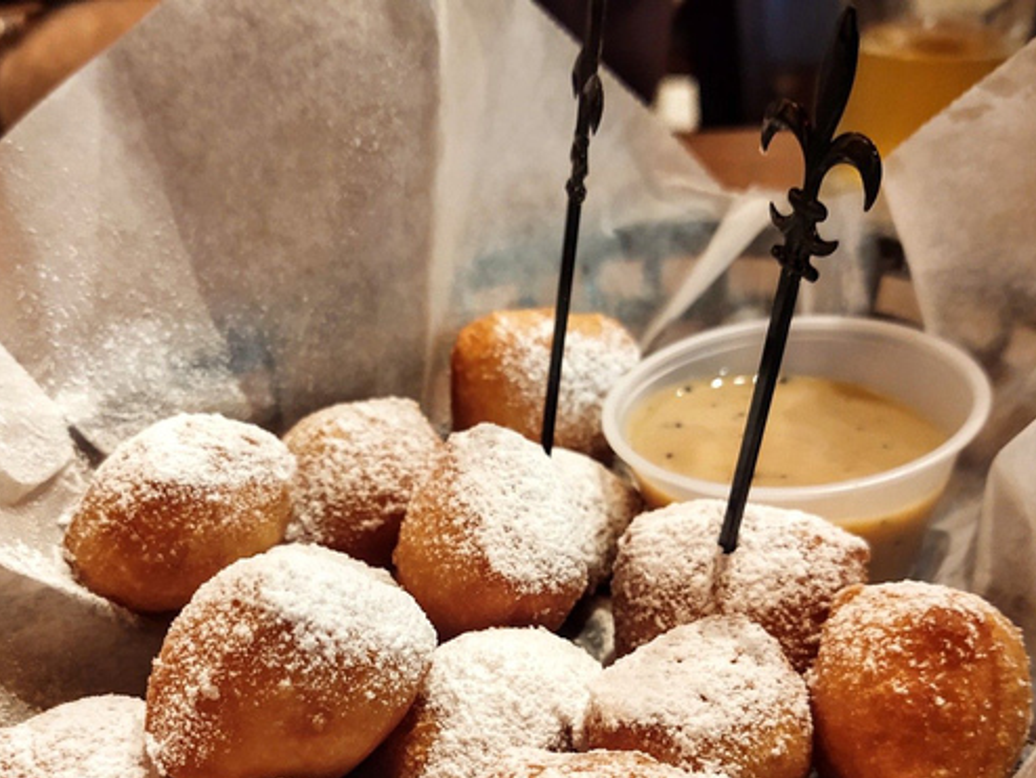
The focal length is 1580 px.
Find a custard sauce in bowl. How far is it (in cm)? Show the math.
Position in the image: (818, 426)
Edges: (605, 409), (974, 435)
Span in the image = √((974 − 605)² + (435 − 409)²) = 370 px
Real span ≈ 7.3 cm
Depth = focal length × real span / span in the image = 1580 × 7.3 / 370 = 31.2 cm
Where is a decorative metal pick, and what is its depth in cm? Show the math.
Position in the image: (802, 231)
Edges: (726, 550), (852, 9)
Span in the image = √((852 − 726)² + (550 − 9)²) = 555 px
Real span ≈ 8.2 cm
Depth = focal length × real span / span in the image = 1580 × 8.2 / 555 = 23.3 cm
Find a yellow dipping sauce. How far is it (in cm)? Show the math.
Position in the image: (793, 447)
Edges: (642, 405), (936, 498)
Span in the image = √((936 − 642)² + (498 − 405)²) = 308 px
Real span ≈ 6.0 cm
Depth = focal length × real span / span in the image = 1580 × 6.0 / 308 = 30.8 cm
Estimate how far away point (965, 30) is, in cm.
40.3
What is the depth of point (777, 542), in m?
0.259
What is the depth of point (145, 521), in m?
0.266
